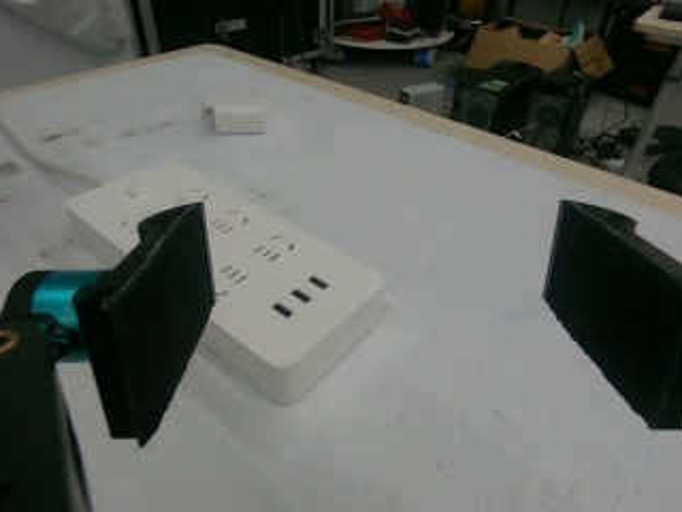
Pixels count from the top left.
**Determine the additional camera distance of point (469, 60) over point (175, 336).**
236.3 centimeters

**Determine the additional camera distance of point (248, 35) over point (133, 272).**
188.5 centimeters

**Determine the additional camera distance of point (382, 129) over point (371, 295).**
23.6 centimeters

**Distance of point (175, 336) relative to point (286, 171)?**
33.7 centimeters

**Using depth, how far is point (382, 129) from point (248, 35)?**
173.3 centimeters

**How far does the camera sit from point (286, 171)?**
41.5 centimeters

